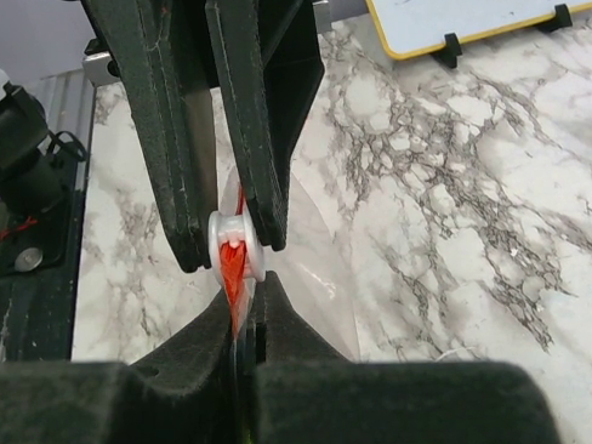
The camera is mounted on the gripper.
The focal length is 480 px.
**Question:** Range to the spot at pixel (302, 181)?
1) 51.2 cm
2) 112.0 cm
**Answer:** 1

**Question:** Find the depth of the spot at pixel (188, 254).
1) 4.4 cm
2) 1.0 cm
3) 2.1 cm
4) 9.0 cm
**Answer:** 4

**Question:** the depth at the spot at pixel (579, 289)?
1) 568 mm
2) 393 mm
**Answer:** 2

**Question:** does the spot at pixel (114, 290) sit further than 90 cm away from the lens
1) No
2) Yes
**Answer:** 1

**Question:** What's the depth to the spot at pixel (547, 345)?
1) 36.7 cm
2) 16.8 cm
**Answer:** 1

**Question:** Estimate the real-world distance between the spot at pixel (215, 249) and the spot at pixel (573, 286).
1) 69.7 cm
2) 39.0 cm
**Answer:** 2

